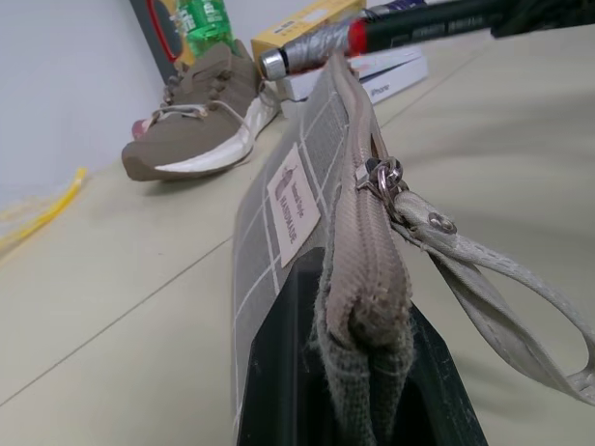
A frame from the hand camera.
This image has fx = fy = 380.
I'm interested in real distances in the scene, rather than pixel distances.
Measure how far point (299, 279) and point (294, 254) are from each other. 50 mm or so.
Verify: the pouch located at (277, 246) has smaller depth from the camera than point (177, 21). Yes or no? yes
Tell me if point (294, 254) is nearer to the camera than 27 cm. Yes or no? yes
